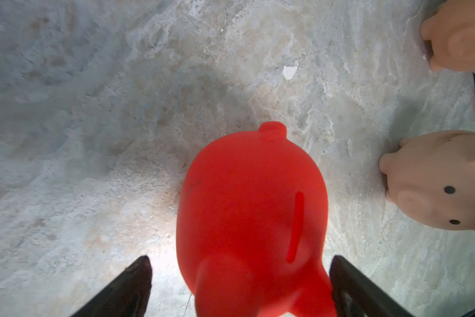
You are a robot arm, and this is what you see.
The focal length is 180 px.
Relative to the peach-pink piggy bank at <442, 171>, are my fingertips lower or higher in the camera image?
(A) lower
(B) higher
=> (A) lower
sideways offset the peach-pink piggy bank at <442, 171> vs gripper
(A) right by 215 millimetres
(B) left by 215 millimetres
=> (A) right by 215 millimetres
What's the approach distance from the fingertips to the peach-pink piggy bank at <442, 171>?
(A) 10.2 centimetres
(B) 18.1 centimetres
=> (A) 10.2 centimetres
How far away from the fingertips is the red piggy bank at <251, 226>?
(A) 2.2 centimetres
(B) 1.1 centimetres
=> (A) 2.2 centimetres
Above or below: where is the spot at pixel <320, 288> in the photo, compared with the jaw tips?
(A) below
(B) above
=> (A) below
